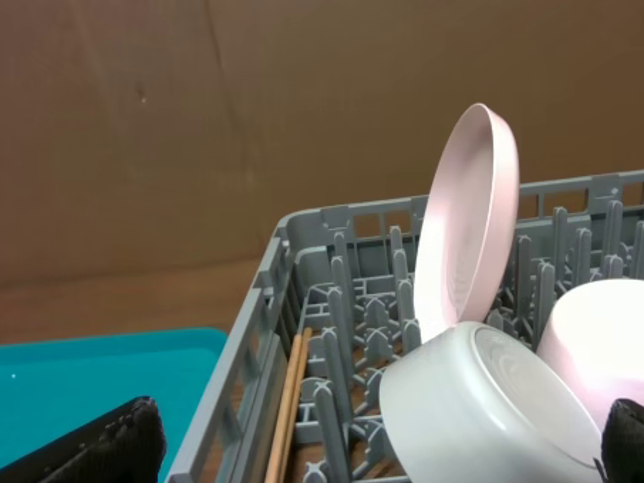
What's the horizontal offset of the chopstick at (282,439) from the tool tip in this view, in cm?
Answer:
left 6.6 centimetres
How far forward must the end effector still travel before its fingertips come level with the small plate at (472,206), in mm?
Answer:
270 millimetres
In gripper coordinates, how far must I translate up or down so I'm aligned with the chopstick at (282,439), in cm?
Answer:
down 16.4 centimetres
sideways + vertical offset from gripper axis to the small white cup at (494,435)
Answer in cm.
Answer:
right 4.3 centimetres, down 6.5 centimetres
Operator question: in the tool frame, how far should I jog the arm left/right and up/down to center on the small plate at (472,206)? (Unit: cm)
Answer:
right 6.9 centimetres, down 4.4 centimetres
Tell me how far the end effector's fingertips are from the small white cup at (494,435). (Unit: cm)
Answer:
9.8 centimetres
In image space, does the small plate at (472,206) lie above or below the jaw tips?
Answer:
above
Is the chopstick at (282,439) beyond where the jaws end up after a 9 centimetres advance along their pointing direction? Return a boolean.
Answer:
true
